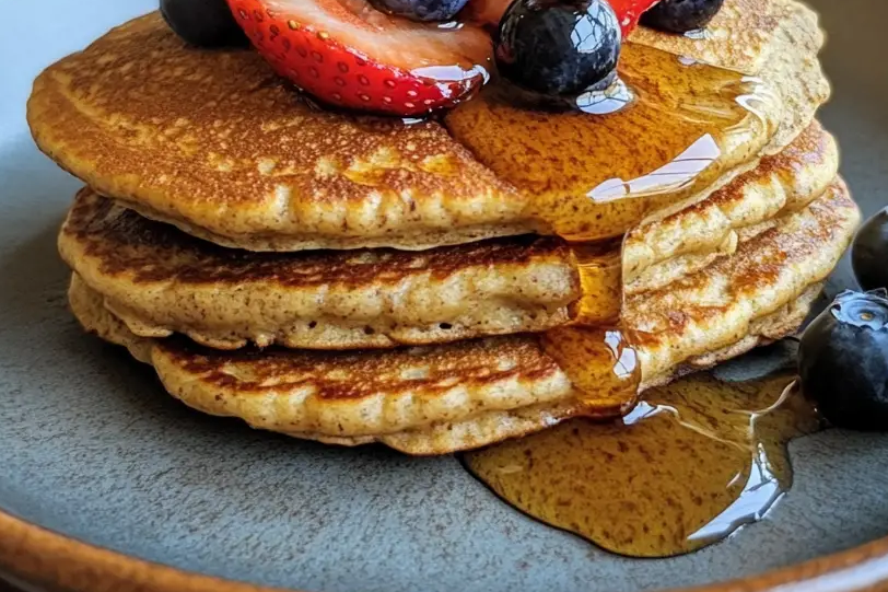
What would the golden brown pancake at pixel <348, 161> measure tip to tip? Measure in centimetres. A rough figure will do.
10
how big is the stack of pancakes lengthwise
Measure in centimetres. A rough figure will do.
10
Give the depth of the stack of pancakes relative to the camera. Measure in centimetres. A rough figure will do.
23
